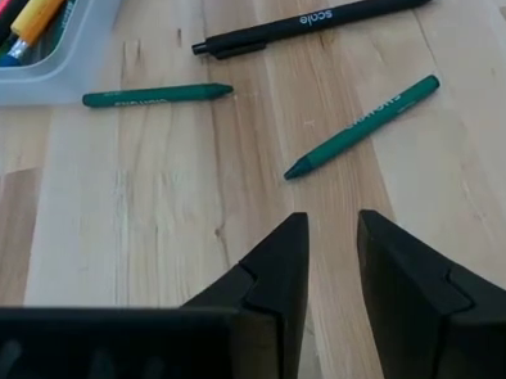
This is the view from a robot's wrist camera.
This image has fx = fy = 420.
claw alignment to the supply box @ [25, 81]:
Left 15.2 cm, then up 2.1 cm.
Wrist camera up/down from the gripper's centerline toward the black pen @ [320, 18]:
Up.
